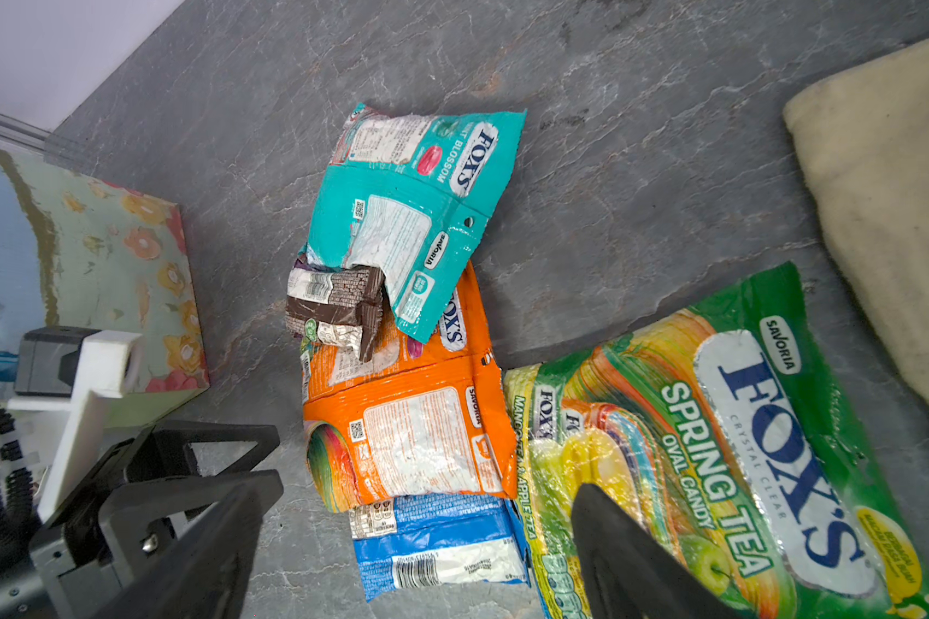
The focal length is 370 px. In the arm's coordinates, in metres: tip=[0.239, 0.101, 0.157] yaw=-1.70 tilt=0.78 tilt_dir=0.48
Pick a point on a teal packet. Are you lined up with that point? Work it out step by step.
Teal packet: pixel (418, 174)
Going straight down, the gripper lands at: (518, 427)
Gap right in the image ≈ -0.045 m
Gap up in the image ≈ 0.132 m
Image right, in the arm's axes = (cos(yaw), sin(yaw)) = (cos(-1.70), sin(-1.70)) = (-0.129, -0.992)
Image up, in the arm's axes = (-sin(yaw), cos(yaw)) = (0.992, -0.129)
Move = gap right × image right + gap up × image up = -0.045 × (-0.129, -0.992) + 0.132 × (0.992, -0.129) = (0.137, 0.028) m
Goal = tip + move = (0.239, 0.101) + (0.137, 0.028) = (0.376, 0.129) m
Length of the move = √(0.137² + 0.028²) = 0.140 m
Lined up (within 0.02 m)? 0.140 ≥ 0.02, so no
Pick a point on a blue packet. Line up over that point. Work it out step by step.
Blue packet: pixel (429, 540)
Going straight down, the gripper lands at: (518, 427)
Gap right in the image ≈ -0.061 m
Gap up in the image ≈ -0.069 m
Image right, in the arm's axes = (cos(yaw), sin(yaw)) = (cos(-1.70), sin(-1.70)) = (-0.129, -0.992)
Image up, in the arm's axes = (-sin(yaw), cos(yaw)) = (0.992, -0.129)
Move = gap right × image right + gap up × image up = -0.061 × (-0.129, -0.992) + (-0.069) × (0.992, -0.129) = (-0.061, 0.069) m
Goal = tip + move = (0.239, 0.101) + (-0.061, 0.069) = (0.178, 0.170) m
Length of the move = √((-0.061)² + 0.069²) = 0.092 m
Already lined up (within 0.02 m)? 0.092 ≥ 0.02, so no
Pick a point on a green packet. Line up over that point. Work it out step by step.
Green packet: pixel (702, 417)
Going straight down, the gripper lands at: (518, 427)
Gap right in the image ≈ 0.078 m
Gap up in the image ≈ 0.011 m
Image right, in the arm's axes = (cos(yaw), sin(yaw)) = (cos(-1.70), sin(-1.70)) = (-0.129, -0.992)
Image up, in the arm's axes = (-sin(yaw), cos(yaw)) = (0.992, -0.129)
Move = gap right × image right + gap up × image up = 0.078 × (-0.129, -0.992) + 0.011 × (0.992, -0.129) = (0.001, -0.079) m
Goal = tip + move = (0.239, 0.101) + (0.001, -0.079) = (0.240, 0.022) m
Length of the move = √(0.001² + (-0.079)²) = 0.079 m
Already lined up (within 0.02 m)? 0.079 ≥ 0.02, so no
